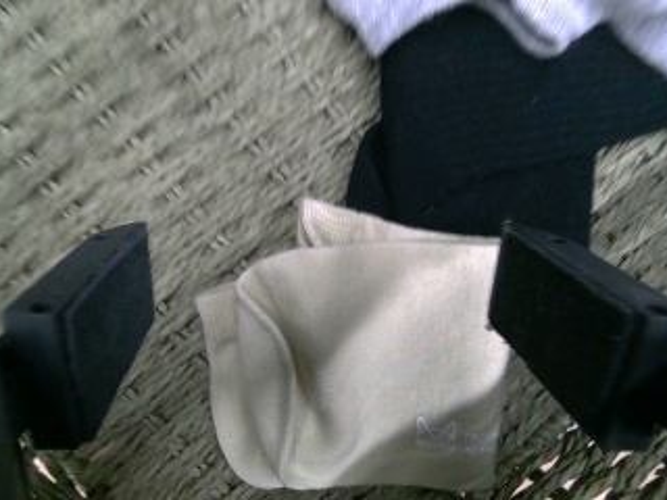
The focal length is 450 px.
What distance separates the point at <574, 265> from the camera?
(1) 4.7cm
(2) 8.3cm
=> 2
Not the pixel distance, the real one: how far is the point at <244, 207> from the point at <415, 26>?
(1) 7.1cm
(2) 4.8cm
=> 1
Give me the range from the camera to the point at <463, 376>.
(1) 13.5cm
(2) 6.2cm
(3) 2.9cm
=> 1
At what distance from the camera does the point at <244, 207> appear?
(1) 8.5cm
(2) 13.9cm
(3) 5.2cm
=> 2
